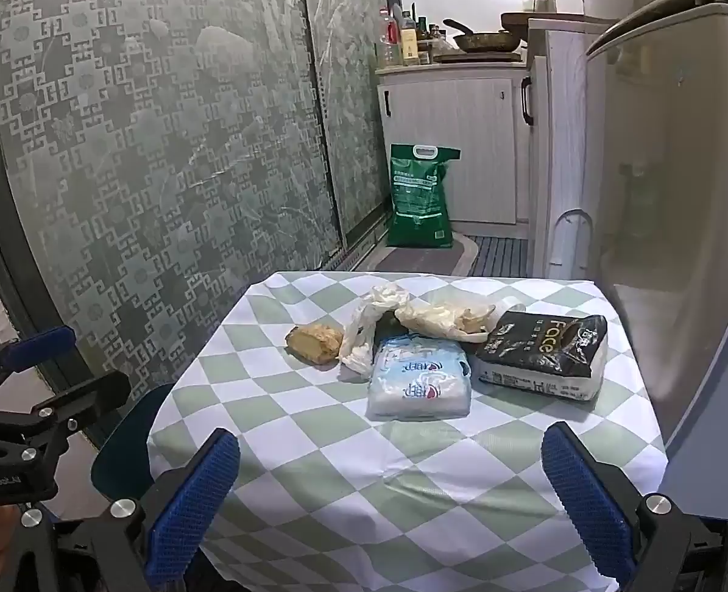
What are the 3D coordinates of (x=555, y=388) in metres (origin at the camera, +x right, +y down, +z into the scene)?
(0.105, 0.050, 0.180)

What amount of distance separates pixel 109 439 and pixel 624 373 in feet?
1.982

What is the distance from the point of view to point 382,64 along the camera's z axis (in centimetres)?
133.9

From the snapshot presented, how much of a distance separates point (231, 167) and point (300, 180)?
28.1 cm

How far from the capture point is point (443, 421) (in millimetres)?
186

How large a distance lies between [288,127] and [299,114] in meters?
0.070

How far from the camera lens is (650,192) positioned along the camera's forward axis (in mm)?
182

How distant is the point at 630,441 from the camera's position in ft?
0.476

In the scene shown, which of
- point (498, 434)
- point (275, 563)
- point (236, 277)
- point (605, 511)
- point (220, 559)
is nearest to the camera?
point (605, 511)

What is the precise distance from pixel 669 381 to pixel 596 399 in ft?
0.153

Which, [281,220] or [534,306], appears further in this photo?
[281,220]

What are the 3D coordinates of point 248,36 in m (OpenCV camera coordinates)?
(-0.285, -0.625, 0.708)

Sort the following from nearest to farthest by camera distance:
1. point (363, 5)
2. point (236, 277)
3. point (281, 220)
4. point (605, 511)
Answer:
point (605, 511) < point (236, 277) < point (281, 220) < point (363, 5)

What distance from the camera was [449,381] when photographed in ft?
0.622

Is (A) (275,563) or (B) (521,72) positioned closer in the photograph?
(A) (275,563)

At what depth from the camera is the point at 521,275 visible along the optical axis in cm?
120.5

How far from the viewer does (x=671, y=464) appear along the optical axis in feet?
0.461

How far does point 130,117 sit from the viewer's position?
1.624 feet

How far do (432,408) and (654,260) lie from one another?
16.5 cm

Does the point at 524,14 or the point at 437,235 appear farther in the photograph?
the point at 437,235

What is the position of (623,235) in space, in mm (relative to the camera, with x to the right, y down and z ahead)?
(210, -53, 249)

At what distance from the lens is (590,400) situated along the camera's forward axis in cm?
17.7

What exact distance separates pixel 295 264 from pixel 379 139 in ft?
2.782
